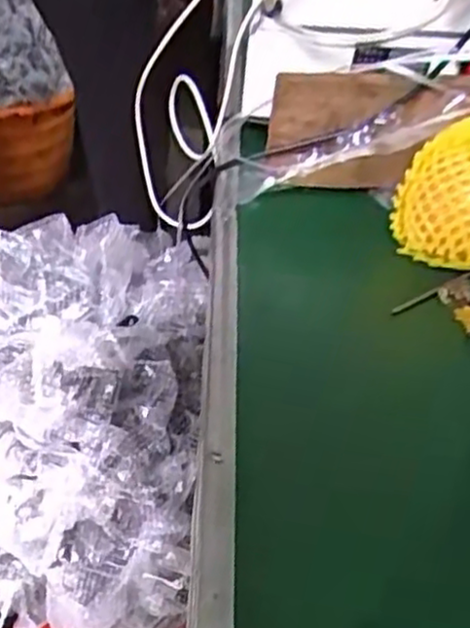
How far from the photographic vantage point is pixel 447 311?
52.9cm

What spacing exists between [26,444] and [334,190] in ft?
1.22

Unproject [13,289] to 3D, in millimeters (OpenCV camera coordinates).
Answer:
(-249, -27, 794)

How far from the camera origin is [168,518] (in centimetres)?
73.1

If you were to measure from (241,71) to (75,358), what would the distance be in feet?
1.01

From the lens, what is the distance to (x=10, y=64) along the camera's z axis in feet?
6.42

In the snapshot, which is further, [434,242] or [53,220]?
[53,220]

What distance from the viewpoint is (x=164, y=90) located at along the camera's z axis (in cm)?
80.3

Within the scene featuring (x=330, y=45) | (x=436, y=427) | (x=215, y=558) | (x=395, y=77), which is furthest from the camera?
(x=330, y=45)

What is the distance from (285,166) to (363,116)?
2.56 inches

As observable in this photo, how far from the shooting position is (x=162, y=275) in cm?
84.5

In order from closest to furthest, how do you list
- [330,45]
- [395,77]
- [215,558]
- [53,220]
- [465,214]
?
[215,558] → [465,214] → [395,77] → [330,45] → [53,220]

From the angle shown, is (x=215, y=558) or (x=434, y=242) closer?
(x=215, y=558)

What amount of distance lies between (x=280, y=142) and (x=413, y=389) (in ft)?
0.81

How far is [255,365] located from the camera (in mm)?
489

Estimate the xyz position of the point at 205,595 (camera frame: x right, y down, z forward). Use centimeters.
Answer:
(-1.2, 13.3, 32.2)

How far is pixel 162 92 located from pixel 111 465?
38.9 centimetres

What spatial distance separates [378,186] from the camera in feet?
2.15

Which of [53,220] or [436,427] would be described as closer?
[436,427]

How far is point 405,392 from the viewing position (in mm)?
488

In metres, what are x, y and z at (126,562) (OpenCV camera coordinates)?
(-0.111, 0.257, 0.700)

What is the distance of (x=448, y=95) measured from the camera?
23.66 inches

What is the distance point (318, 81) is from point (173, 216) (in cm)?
26.6
